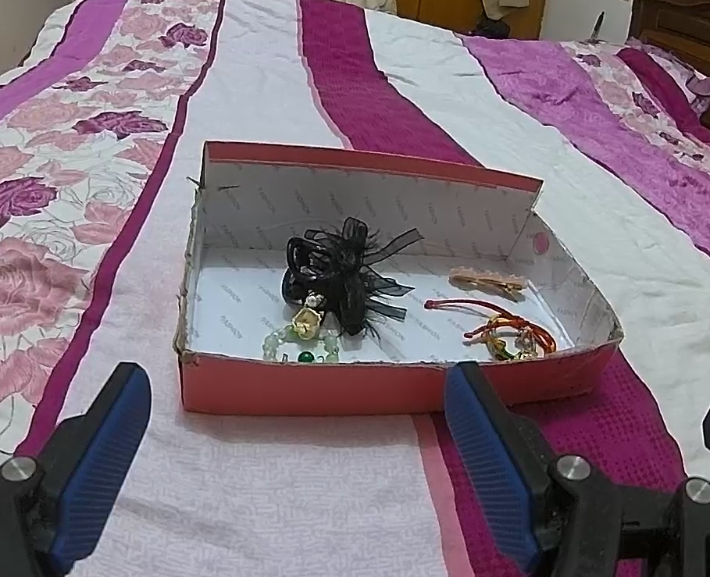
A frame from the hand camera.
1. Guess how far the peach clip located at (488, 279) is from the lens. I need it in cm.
roughly 37.4 cm
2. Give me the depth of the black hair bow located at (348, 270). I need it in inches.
roughly 11.9 in
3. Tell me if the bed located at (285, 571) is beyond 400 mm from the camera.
no
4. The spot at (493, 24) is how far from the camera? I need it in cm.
roughly 236.8 cm
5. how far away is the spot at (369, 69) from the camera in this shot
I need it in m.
roughly 1.003 m
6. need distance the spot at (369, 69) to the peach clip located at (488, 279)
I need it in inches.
roughly 31.4 in
